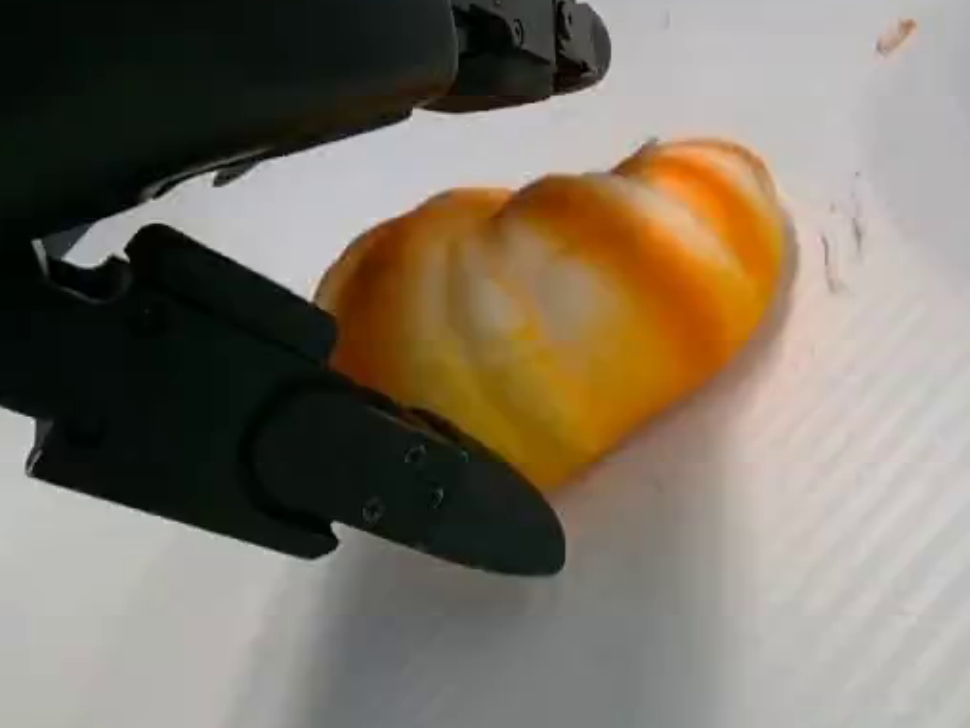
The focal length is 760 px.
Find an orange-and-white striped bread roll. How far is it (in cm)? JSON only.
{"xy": [548, 312], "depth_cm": 13.0}
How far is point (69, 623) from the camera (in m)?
0.216
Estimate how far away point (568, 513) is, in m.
0.150
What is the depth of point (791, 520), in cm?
12.3
